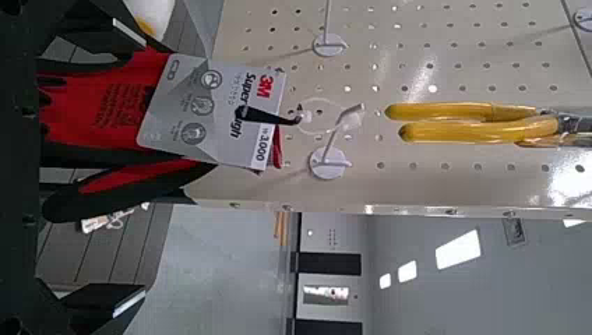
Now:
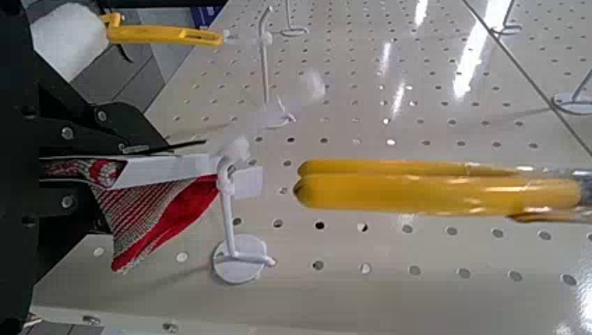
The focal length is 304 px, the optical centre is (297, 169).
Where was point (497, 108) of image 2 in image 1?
[523, 27]
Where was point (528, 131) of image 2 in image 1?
[544, 51]
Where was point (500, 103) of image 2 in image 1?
[526, 23]
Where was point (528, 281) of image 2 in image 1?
[518, 170]
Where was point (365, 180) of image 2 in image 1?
[440, 126]
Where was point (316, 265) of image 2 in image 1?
[379, 165]
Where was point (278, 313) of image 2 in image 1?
[358, 195]
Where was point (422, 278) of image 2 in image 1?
[450, 171]
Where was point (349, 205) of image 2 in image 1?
[430, 140]
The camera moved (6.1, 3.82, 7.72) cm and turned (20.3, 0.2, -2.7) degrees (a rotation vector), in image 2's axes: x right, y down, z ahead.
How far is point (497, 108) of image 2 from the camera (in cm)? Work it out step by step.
In image 1: (523, 27)
Lens distortion: small
Without the rotation = (523, 27) rotated by (-20.3, -0.2, 2.7) degrees = (506, 153)
Shift in y = 153 - 108 = 45 px
Pixels from centre = 153 - 169 = -16 px
Depth = (focal length * move down - pixels from centre * move ahead) / shift = (304 * 3.82 - (-16) * 7.72) / 45 = (1161.28 - (-123.52)) / 45 = 1284.8 / 45 = 28.6 cm
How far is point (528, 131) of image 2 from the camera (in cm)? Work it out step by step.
In image 1: (544, 51)
Lens distortion: small
Without the rotation = (544, 51) rotated by (-20.3, -0.2, 2.7) degrees = (530, 175)
Shift in y = 175 - 131 = 44 px
Pixels from centre = 175 - 169 = 6 px
Depth = (focal length * move down - pixels from centre * move ahead) / shift = (304 * 3.82 - 6 * 7.72) / 44 = (1161.28 - 46.32) / 44 = 1114.96 / 44 = 25.3 cm
